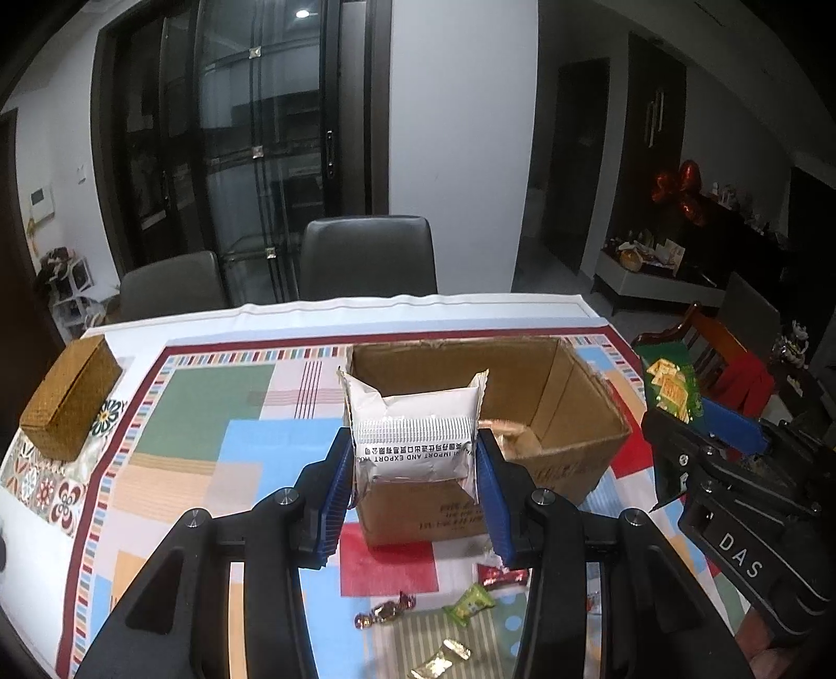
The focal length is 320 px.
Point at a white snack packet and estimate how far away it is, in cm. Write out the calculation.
Position in the image: (410, 437)
Edges: (352, 436), (474, 437)
Apparent size = sqrt((474 - 352)^2 + (437 - 436)^2) = 122 px
Physical size ≈ 4.0 cm
Depth = focal length * physical size / apparent size = 320 * 4.0 / 122 = 10.5 cm
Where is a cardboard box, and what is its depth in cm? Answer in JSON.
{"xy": [541, 385], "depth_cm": 36.8}
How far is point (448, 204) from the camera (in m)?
1.24
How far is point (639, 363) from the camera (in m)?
0.53
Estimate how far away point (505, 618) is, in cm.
22.5
